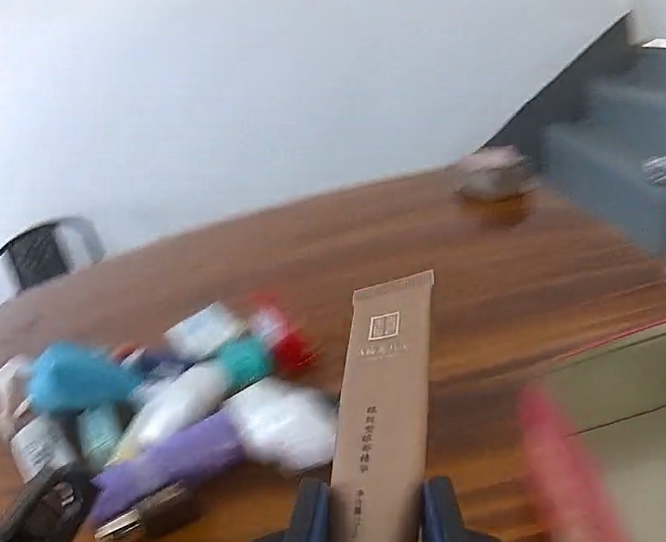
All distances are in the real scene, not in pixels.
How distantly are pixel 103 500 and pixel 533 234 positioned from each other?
46.5cm

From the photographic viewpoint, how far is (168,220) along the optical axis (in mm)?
2068

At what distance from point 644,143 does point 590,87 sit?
1.582 feet

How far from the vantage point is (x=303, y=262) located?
58.7cm

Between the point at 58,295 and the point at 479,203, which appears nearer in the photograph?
the point at 479,203

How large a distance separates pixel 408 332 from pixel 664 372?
0.185m

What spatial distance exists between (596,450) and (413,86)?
1.818m

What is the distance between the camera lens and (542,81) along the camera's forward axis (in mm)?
1828

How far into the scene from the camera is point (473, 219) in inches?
23.21

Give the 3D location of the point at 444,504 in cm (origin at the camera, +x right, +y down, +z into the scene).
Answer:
(2.4, 4.9, 9.9)

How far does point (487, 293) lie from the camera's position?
421 millimetres

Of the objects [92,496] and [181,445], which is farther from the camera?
[181,445]

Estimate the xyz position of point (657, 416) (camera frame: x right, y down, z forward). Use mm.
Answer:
(181, 75, 236)

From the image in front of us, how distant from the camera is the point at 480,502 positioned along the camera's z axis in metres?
0.226

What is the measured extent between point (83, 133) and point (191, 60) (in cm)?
54.7

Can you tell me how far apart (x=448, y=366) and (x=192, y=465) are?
181 millimetres

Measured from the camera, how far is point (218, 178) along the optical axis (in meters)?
2.002

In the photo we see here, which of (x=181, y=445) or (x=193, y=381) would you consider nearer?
(x=181, y=445)

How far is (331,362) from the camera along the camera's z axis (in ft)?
1.246

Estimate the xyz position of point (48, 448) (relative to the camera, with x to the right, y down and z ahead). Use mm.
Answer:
(-226, 127, 339)

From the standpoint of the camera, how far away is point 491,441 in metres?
0.263

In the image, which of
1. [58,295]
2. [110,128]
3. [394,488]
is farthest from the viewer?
[110,128]

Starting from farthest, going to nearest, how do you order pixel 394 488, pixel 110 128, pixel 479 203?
pixel 110 128 → pixel 479 203 → pixel 394 488
